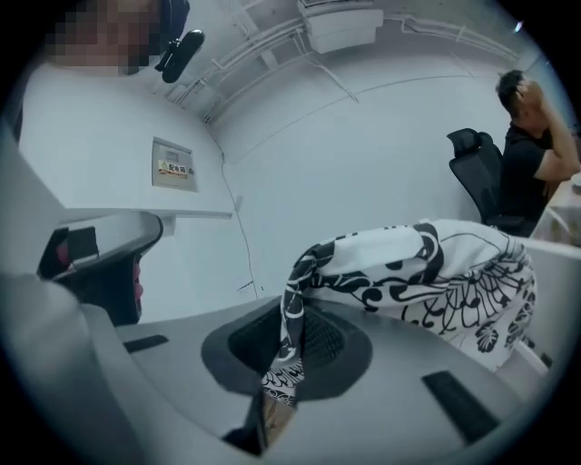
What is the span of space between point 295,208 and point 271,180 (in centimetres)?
39.3

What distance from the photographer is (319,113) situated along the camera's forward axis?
112.2 centimetres

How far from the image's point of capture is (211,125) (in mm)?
1513

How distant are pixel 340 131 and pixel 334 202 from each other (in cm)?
70.0

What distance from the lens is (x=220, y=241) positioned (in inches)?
47.32

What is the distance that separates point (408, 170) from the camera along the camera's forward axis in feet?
3.07

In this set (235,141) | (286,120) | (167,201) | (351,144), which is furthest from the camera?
(235,141)

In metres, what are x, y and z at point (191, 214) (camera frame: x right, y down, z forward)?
(-0.834, -0.146, 0.983)

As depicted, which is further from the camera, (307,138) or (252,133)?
(252,133)

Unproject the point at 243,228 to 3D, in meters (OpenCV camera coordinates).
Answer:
(-0.545, -0.046, 1.504)

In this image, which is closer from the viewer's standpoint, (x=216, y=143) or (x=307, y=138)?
(x=307, y=138)

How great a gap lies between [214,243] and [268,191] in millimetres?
734

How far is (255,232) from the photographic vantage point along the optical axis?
145.8 cm

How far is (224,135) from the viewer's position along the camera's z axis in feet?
4.85

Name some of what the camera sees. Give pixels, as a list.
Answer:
- cushion (427, 272)

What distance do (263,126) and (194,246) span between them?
1436 millimetres

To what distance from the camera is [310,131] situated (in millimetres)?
1174

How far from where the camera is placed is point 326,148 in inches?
45.29
